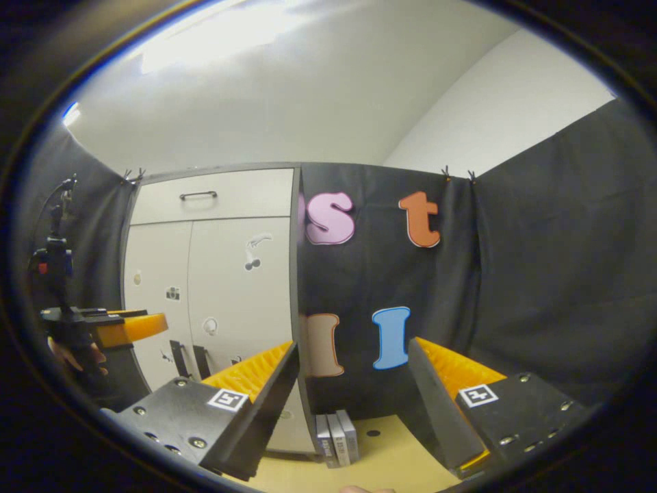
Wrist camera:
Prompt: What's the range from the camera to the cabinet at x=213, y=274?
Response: About 18.5 inches.

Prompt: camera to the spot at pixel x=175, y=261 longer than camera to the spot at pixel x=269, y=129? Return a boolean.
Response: False

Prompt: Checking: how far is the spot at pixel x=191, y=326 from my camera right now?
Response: Its depth is about 17.3 inches.

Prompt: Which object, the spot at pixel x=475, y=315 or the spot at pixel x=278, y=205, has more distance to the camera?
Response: The spot at pixel x=475, y=315, it's more distant.

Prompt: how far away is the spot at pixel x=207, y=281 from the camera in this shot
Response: It's about 18.4 inches away.

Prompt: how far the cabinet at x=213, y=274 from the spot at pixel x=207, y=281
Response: Looks like 1.1 inches.

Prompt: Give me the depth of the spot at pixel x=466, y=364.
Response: Somewhere near 3.4 inches.

